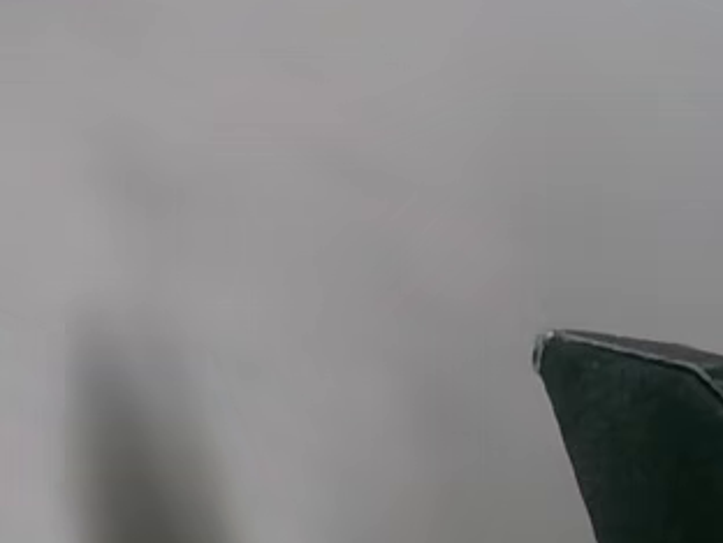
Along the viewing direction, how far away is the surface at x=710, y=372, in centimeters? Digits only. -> 8.0
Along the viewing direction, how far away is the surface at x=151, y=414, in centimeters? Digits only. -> 11.5
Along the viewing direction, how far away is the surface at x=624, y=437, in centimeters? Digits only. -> 9.0
